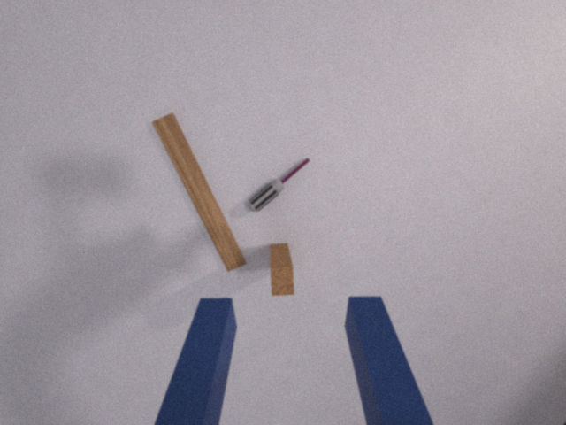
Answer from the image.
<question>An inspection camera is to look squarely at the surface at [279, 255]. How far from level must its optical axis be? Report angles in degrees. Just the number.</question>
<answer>0</answer>
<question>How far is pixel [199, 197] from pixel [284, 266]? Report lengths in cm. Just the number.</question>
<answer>12.4</answer>
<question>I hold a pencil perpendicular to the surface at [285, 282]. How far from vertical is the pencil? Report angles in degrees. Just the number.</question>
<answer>0</answer>
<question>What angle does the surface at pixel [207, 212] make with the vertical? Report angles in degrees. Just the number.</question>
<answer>90</answer>
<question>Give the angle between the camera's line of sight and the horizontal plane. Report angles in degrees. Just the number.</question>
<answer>80</answer>
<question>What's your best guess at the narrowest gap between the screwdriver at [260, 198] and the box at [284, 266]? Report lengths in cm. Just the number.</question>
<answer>4.1</answer>
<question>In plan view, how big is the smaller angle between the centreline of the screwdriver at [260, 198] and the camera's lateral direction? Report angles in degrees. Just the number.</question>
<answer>40</answer>
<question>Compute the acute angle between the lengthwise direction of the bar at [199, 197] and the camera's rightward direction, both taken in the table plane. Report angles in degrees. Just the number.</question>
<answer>67</answer>
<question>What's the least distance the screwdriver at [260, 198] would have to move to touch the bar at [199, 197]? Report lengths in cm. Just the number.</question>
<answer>3.1</answer>
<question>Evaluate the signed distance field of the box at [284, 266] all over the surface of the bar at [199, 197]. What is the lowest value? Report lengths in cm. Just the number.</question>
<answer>2.8</answer>
